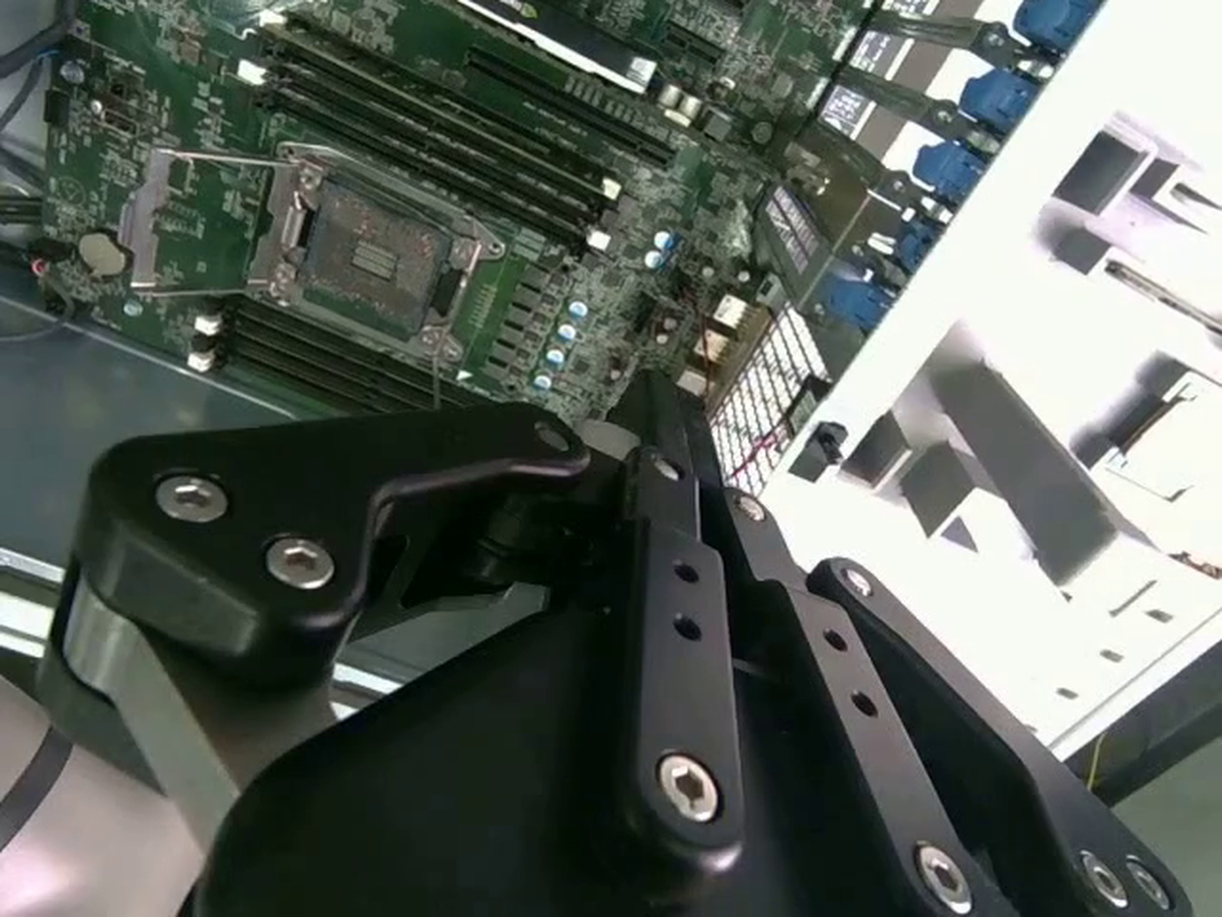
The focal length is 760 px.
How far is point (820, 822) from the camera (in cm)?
7.3
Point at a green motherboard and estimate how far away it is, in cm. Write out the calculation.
Position in the image: (346, 205)
Endpoints: (46, 210), (755, 210)
Span in the image = 755 - 46 = 709 px
True span ≈ 31.5 cm
Depth = focal length × true span / span in the image = 760 × 31.5 / 709 = 33.8 cm
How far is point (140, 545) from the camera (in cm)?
6.5
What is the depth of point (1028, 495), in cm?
30.6
